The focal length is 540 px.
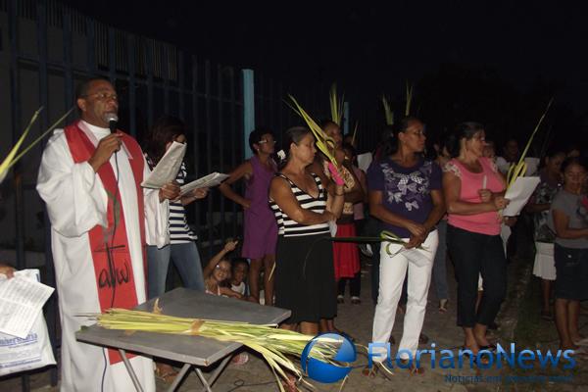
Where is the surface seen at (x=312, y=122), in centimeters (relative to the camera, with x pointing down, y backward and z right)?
(-58, -422, 14)

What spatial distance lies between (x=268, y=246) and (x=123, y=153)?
2506mm

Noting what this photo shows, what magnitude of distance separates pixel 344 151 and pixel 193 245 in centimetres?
197

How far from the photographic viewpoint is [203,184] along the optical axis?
3.98 meters

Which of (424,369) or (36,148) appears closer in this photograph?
(424,369)

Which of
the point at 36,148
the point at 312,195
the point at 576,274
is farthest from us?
the point at 36,148

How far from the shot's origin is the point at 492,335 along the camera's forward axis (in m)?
5.49

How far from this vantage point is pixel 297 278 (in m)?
4.07

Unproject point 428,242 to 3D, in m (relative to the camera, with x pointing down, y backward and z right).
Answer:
(0.37, -4.31, 1.08)

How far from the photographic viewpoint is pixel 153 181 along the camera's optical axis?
345 centimetres

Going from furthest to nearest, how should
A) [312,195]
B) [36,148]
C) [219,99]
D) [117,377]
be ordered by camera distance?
1. [36,148]
2. [219,99]
3. [312,195]
4. [117,377]

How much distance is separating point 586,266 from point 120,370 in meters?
3.99

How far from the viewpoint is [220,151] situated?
5.92 meters

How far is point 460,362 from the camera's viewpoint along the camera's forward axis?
4.58 metres

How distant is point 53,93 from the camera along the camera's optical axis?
11.1 meters

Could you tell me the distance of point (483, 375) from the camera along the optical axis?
442cm

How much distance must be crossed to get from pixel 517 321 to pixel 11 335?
17.2ft

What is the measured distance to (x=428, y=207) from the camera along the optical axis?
4371mm

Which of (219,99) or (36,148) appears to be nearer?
(219,99)

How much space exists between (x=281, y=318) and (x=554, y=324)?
14.1ft

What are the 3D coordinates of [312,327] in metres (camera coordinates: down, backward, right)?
(1.01, -4.10, 0.14)

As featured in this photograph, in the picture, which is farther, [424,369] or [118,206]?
[424,369]

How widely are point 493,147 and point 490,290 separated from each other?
2489 millimetres
